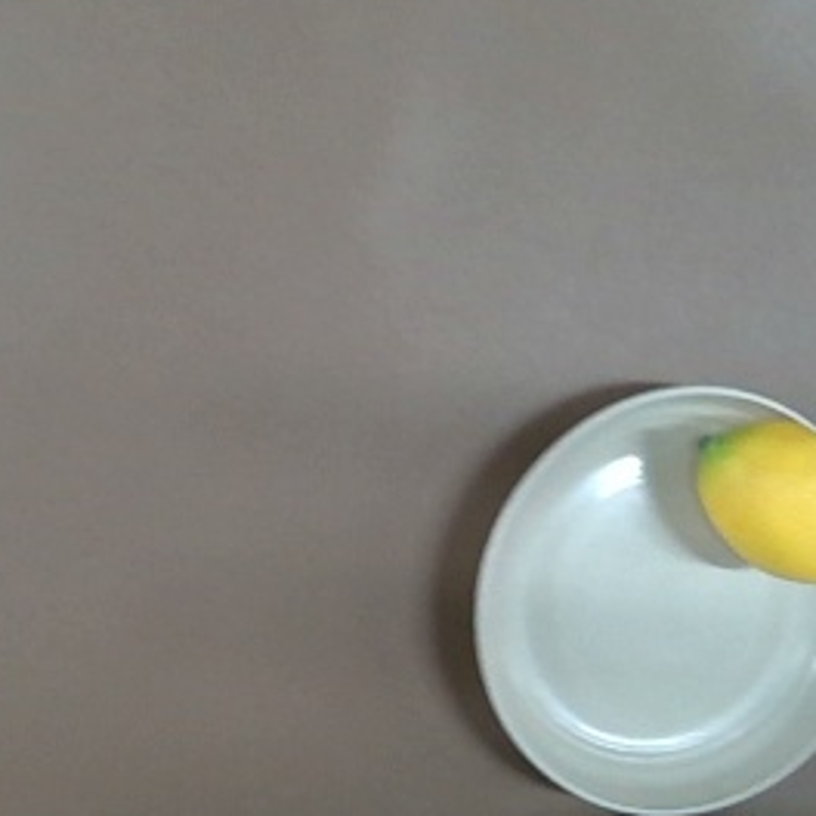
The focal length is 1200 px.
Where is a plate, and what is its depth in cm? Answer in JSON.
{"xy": [669, 678], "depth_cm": 55.6}
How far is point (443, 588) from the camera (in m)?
0.541
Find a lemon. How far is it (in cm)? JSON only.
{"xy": [786, 493], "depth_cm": 49.8}
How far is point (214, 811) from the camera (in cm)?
53.9
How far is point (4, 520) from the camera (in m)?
0.506
